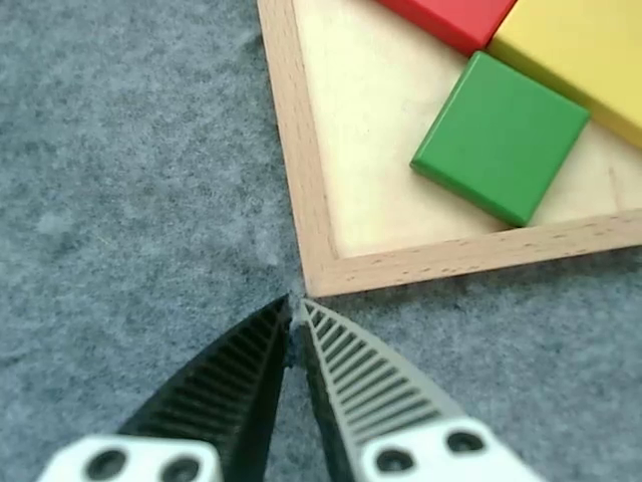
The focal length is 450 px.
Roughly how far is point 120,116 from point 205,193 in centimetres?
3.5

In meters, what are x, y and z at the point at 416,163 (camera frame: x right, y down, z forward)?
(0.026, -0.021, 0.120)

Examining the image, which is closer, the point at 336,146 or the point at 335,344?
the point at 335,344

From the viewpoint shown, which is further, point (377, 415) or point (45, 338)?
point (45, 338)

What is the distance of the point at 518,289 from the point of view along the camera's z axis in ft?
0.42

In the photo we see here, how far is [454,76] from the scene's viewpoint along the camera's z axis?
12.9 cm

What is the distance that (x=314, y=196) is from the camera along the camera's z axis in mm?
126

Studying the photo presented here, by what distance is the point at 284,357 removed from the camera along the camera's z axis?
11.9cm

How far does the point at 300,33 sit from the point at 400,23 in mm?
29

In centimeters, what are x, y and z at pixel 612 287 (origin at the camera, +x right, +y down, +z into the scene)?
(8.1, 1.3, 12.5)

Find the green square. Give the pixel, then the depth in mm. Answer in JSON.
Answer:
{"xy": [501, 136], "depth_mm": 118}

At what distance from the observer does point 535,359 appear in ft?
0.41

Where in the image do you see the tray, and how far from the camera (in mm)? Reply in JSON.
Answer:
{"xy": [302, 201], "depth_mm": 126}

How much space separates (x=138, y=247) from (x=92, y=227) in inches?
0.61

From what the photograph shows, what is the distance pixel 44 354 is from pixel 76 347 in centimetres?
1.0

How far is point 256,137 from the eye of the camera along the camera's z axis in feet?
0.44

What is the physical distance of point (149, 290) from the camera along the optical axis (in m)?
0.14

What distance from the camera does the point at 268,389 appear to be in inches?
4.08

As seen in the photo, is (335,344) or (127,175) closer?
(335,344)
